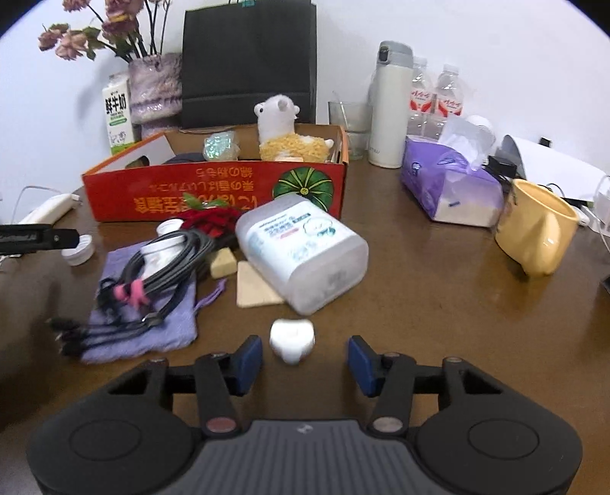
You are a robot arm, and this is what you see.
range to the spot at pixel (221, 440): 5.1 centimetres
which farther the spot at pixel (106, 344) or the spot at pixel (546, 214): the spot at pixel (546, 214)
the spot at pixel (328, 186) distance from lens: 25.4 centimetres
more distant of the spot at pixel (97, 200) / the spot at pixel (526, 232): the spot at pixel (97, 200)
depth at the spot at pixel (380, 292): 21.2 centimetres
Euclidean the spot at pixel (380, 292)–the spot at pixel (221, 440): 17.9 centimetres
spatial distance the spot at pixel (97, 200) to the spot at pixel (328, 186): 28.3 centimetres
